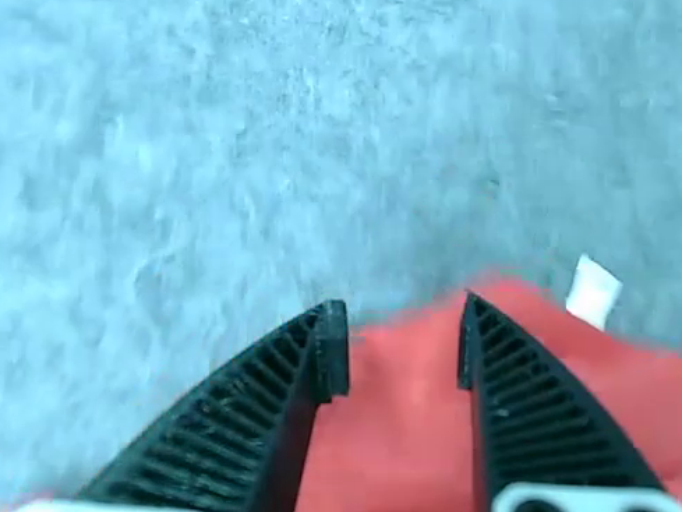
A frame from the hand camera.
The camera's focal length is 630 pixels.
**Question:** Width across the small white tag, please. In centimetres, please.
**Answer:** 1.3 cm.

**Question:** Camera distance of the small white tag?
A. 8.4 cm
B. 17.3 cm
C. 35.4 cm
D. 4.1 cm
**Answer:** B.

